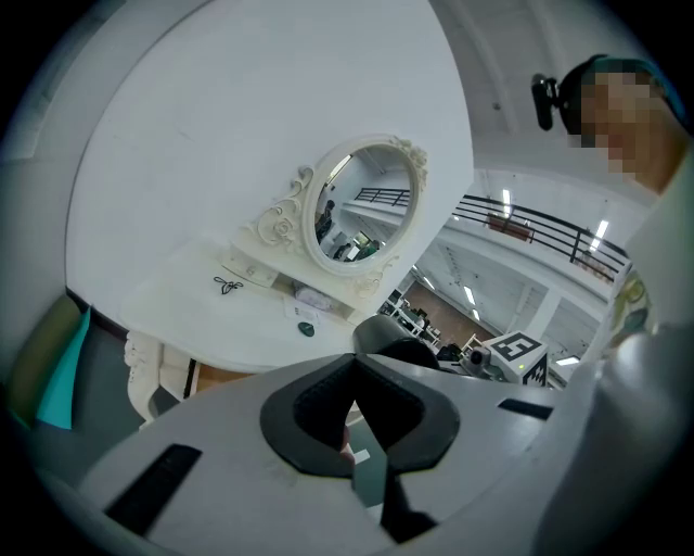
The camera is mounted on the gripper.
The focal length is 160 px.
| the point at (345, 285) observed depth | 812 mm |
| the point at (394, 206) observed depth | 4438 mm |
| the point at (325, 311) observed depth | 697 mm |
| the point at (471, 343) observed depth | 5034 mm |
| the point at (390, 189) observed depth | 4872 mm |
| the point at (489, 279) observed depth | 3078 mm |
